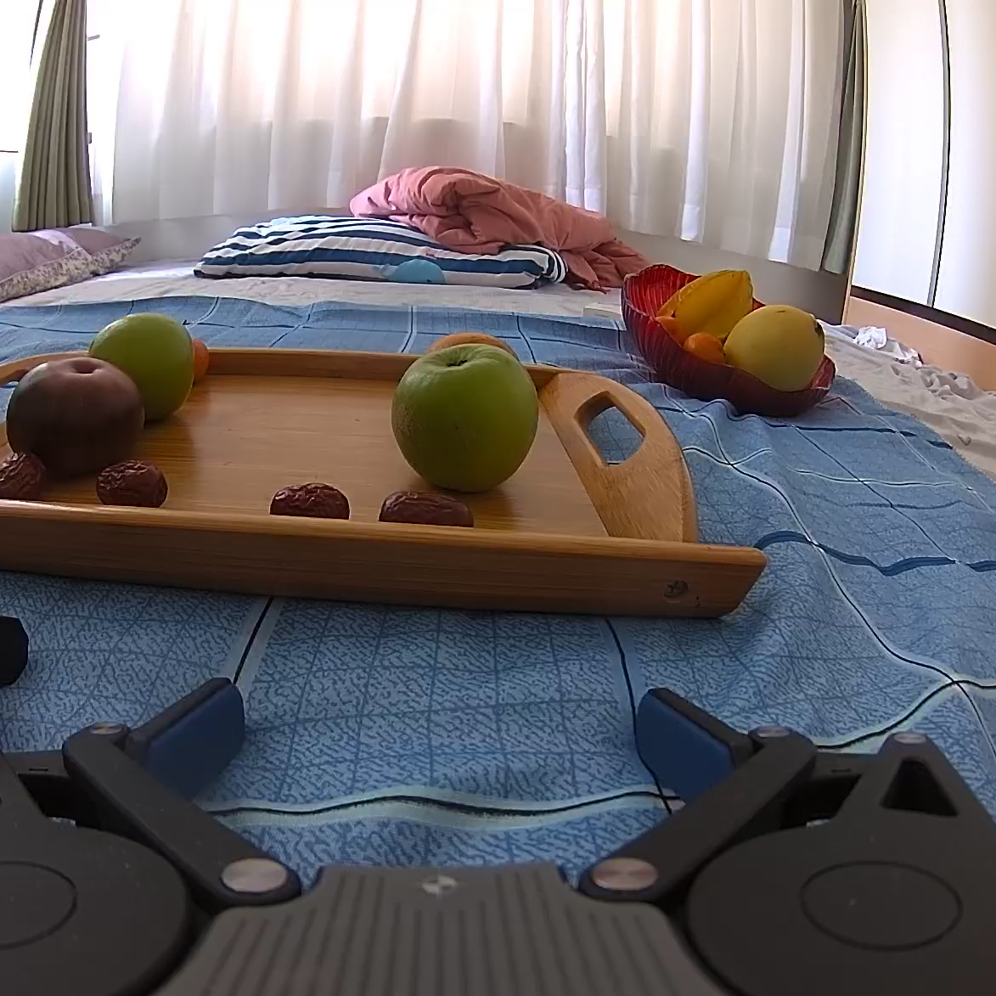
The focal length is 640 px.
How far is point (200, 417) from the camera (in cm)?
32.1
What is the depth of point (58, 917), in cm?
4.4
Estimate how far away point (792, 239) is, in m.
1.493
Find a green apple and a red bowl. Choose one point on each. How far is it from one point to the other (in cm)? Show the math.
Green apple: pixel (465, 407), depth: about 23.1 cm
Red bowl: pixel (654, 285), depth: about 58.0 cm
Difference across the image: about 29.3 cm
Depth difference = 58.0 - 23.1 = 34.9 cm
Total distance = sqrt(difference across the image^2 + depth difference^2) = sqrt(29.3^2 + 34.9^2) = 45.6 cm
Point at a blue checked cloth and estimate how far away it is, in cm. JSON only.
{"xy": [914, 599], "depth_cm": 21.5}
